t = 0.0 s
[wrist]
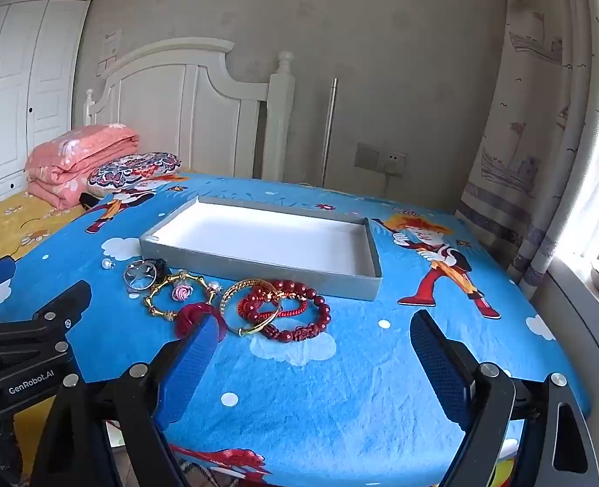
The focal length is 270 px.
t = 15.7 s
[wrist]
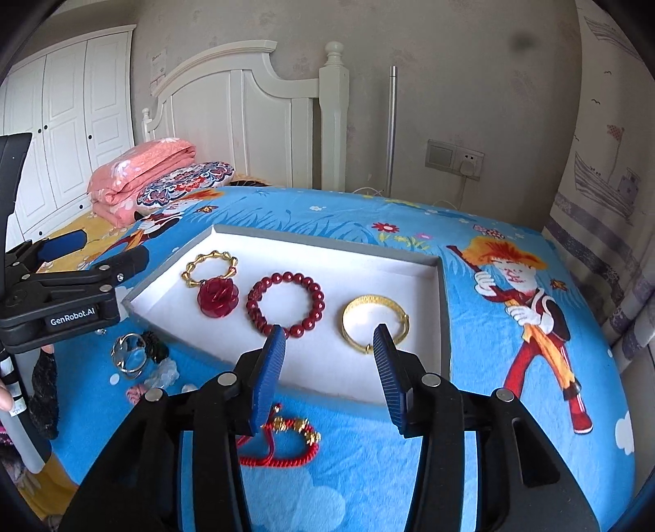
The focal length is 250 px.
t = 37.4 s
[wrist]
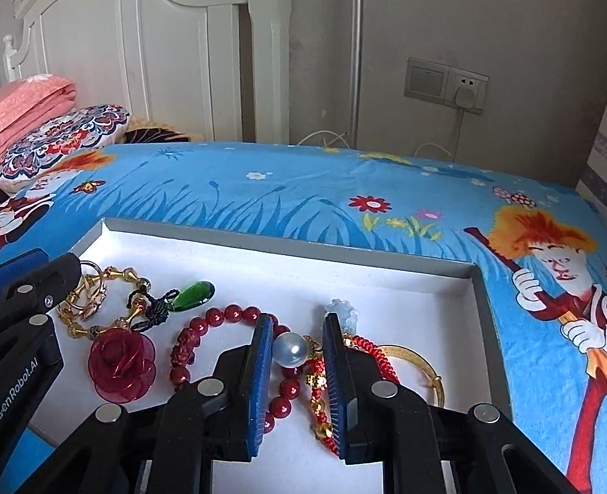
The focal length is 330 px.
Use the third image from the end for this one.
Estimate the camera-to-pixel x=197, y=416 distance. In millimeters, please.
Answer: 153 mm
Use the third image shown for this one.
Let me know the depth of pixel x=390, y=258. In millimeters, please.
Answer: 215 mm
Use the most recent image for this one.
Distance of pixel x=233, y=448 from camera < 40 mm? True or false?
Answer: false
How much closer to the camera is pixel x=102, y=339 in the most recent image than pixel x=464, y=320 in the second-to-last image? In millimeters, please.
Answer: 60 mm
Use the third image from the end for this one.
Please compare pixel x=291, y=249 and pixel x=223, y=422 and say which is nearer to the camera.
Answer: pixel x=223, y=422
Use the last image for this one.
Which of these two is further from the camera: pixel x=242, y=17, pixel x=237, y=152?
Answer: pixel x=242, y=17
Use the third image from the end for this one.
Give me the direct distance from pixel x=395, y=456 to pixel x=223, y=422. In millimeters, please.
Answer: 123 mm
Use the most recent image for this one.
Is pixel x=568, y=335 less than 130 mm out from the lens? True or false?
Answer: false
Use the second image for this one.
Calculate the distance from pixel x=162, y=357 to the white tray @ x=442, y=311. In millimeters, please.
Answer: 250 mm
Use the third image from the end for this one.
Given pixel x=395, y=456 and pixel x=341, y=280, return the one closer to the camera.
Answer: pixel x=395, y=456
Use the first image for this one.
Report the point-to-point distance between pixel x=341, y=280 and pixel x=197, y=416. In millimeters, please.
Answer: 195 mm
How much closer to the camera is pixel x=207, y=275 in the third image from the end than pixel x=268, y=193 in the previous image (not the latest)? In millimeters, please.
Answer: 175 mm
